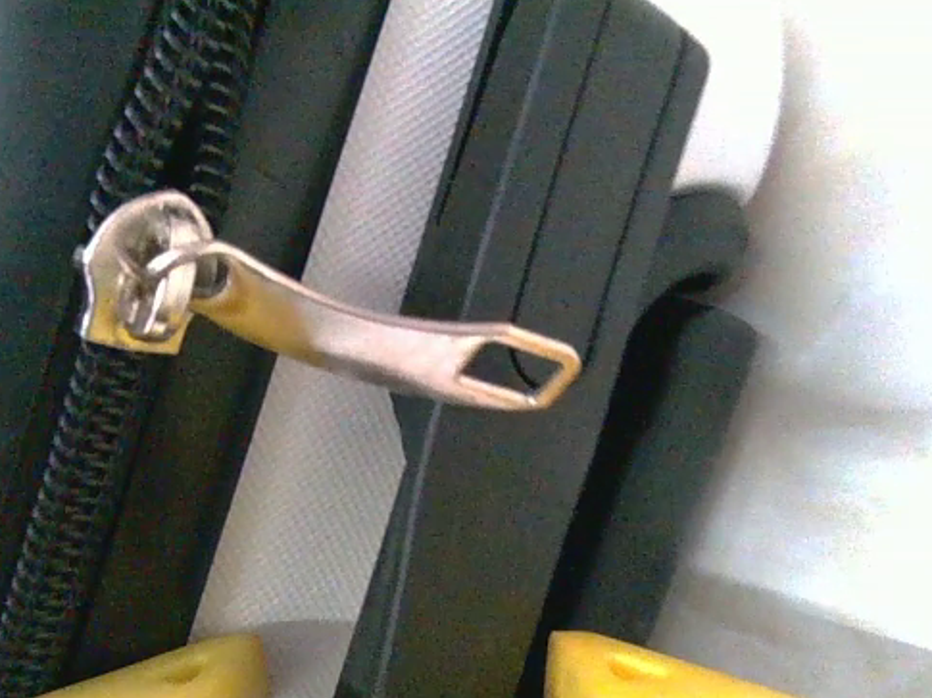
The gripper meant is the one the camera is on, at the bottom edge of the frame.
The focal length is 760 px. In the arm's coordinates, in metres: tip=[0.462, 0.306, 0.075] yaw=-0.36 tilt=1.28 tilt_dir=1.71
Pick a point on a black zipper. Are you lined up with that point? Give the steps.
Black zipper: pixel (104, 472)
Spot straight below the gripper: (407, 668)
Gap right in the picture ≈ 0.013 m, ignoring height (the point only appears left of the landing spot because of the viewpoint)
Gap up in the picture ≈ 0.013 m
Picture right, in the arm's axes = (cos(yaw), sin(yaw)) = (cos(-0.36), sin(-0.36)) = (0.936, -0.352)
Picture up, in the arm's axes = (-sin(yaw), cos(yaw)) = (0.352, 0.936)
Move = gap right · picture right + gap up · picture up = 0.013 · (0.936, -0.352) + 0.013 · (0.352, 0.936) = (0.017, 0.008) m
New position = tip + move = (0.462, 0.306) + (0.017, 0.008) = (0.479, 0.314) m
Distance to move = √(0.017² + 0.008²) = 0.019 m
Lined up (within 0.02 m)? 0.019 < 0.02, so yes
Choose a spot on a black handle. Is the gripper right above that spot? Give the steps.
Black handle: pixel (546, 300)
Spot straight below the gripper: (407, 668)
Gap right in the picture ≈ 0.034 m
Gap up in the picture ≈ 0.034 m
Picture right, in the arm's axes = (cos(yaw), sin(yaw)) = (cos(-0.36), sin(-0.36)) = (0.936, -0.352)
Picture up, in the arm's axes = (-sin(yaw), cos(yaw)) = (0.352, 0.936)
Move = gap right · picture right + gap up · picture up = 0.034 · (0.936, -0.352) + 0.034 · (0.352, 0.936) = (0.044, 0.020) m
New position = tip + move = (0.462, 0.306) + (0.044, 0.020) = (0.506, 0.326) m
Distance to move = √(0.044² + 0.020²) = 0.048 m
Lined up (within 0.02 m)? 0.048 ≥ 0.02, so no
